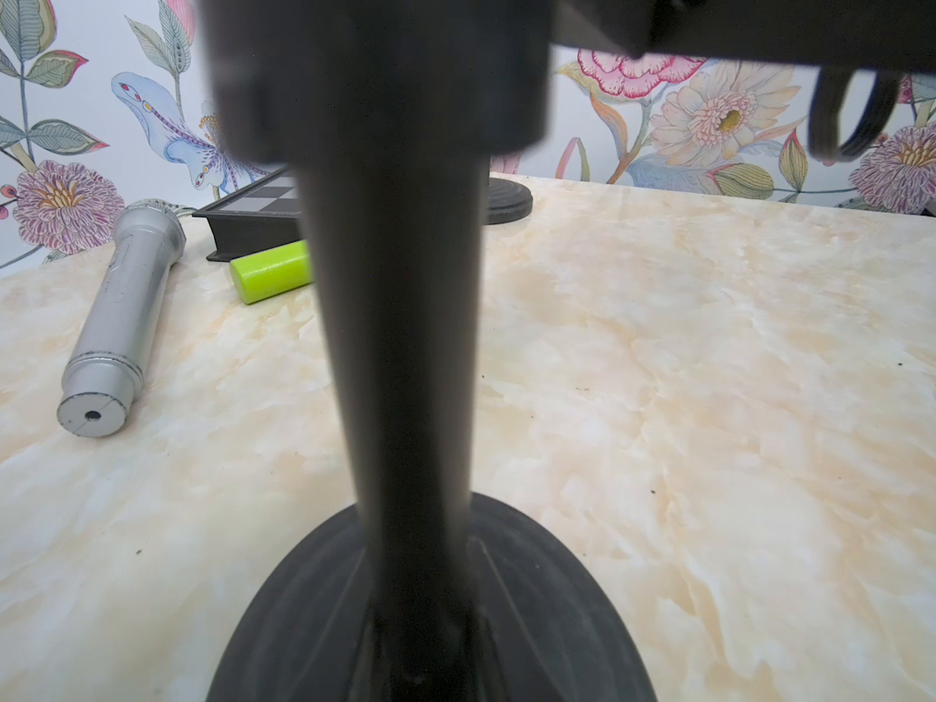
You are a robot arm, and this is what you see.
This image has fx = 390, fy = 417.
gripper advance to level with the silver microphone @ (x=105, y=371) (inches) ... 4
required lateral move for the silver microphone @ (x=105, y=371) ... left
